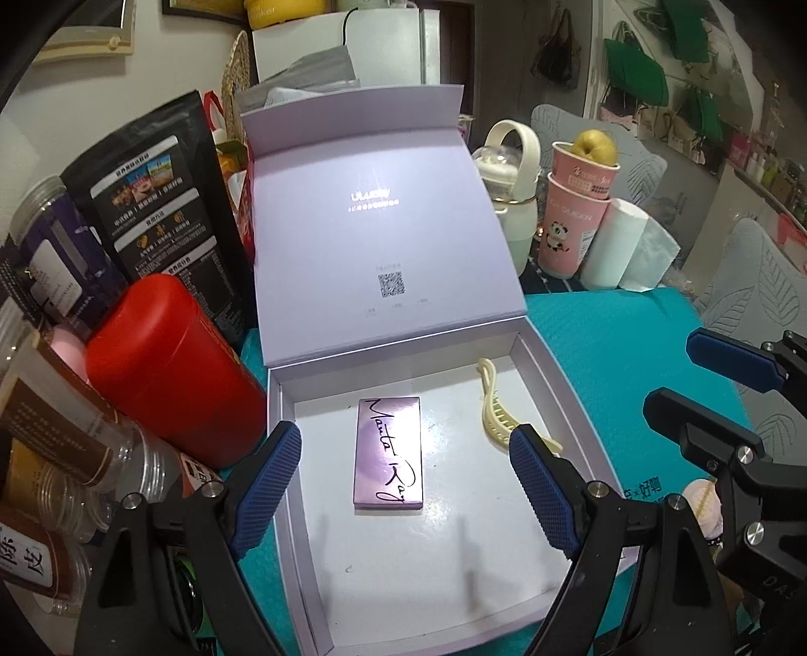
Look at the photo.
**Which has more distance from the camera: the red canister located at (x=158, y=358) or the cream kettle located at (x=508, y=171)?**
the cream kettle

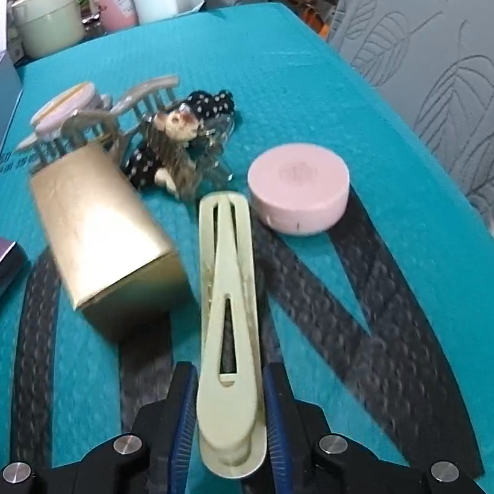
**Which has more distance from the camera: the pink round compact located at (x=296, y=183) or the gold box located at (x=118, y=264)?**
the pink round compact

